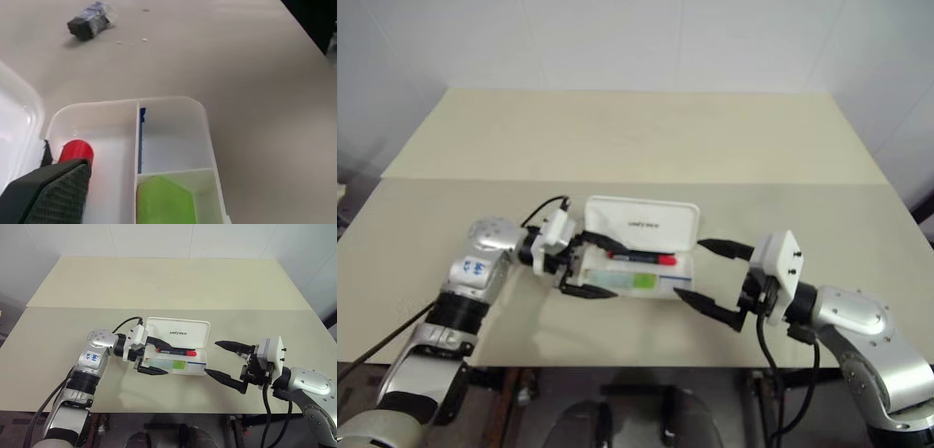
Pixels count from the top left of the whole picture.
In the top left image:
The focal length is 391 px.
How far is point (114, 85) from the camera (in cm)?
27.3
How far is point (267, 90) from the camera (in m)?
0.267
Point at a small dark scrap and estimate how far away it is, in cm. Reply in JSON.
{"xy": [88, 19], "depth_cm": 31.7}
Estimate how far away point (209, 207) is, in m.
0.188
